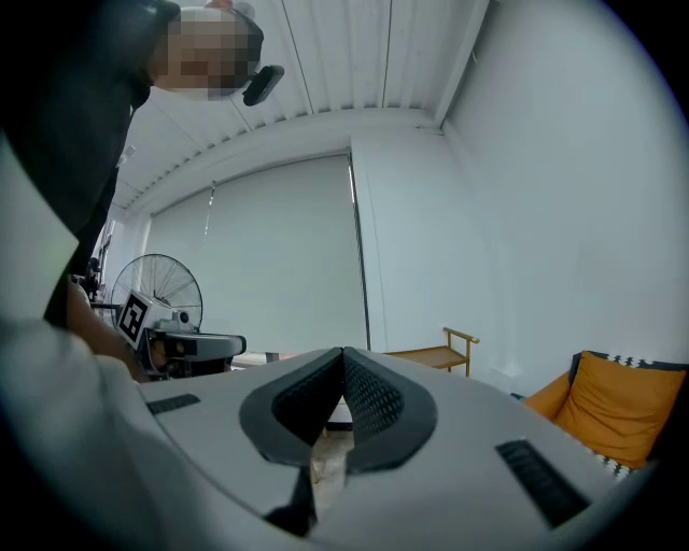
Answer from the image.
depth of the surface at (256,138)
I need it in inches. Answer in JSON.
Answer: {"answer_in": 42.7}
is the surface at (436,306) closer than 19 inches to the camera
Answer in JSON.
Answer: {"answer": false}
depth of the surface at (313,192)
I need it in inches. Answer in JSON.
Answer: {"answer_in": 49.9}
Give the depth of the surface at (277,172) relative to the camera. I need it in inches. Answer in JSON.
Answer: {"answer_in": 51.8}
